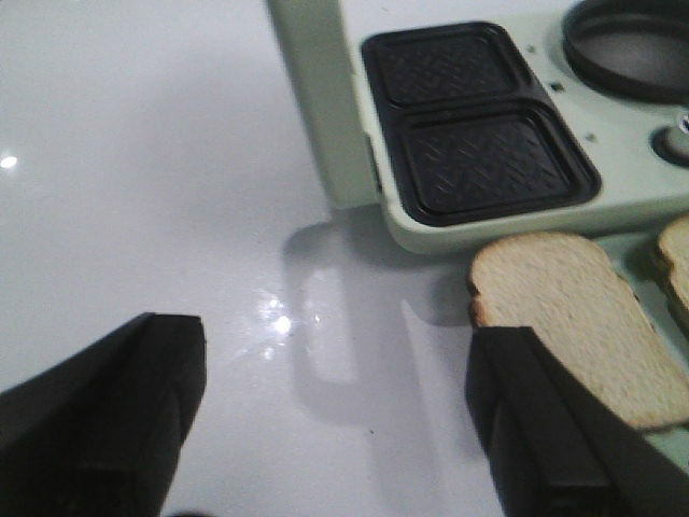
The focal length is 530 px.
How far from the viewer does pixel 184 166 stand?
0.488 meters

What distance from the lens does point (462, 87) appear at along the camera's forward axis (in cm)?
44.6

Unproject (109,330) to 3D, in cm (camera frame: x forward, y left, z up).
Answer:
(38.0, 16.9, -6.8)

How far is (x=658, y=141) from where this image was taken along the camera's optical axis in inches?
14.95

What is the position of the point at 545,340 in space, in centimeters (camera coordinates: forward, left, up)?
(31.7, -11.9, -6.4)

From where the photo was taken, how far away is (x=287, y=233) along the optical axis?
0.428 m

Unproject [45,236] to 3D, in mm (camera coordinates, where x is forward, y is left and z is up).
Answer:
(443, 249, -2)

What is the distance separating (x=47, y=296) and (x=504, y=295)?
33.2 centimetres

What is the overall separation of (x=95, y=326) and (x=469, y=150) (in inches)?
11.93

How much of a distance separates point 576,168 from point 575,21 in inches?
6.77

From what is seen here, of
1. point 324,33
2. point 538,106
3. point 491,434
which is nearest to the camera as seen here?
point 491,434

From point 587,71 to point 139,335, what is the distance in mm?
431

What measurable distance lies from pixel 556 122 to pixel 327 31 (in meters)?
0.249

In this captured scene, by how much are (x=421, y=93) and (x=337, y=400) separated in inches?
10.17

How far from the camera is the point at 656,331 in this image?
357 mm

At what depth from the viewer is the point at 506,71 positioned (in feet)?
1.491

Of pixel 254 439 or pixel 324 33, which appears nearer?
pixel 324 33

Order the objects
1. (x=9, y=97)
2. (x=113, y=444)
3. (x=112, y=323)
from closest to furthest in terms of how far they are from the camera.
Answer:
(x=113, y=444)
(x=112, y=323)
(x=9, y=97)

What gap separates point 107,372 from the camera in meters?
0.086

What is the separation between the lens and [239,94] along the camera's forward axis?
1.824 ft

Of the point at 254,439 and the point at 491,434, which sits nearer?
the point at 491,434

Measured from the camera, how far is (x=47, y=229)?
44.7 centimetres

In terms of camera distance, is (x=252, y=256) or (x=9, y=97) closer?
(x=252, y=256)
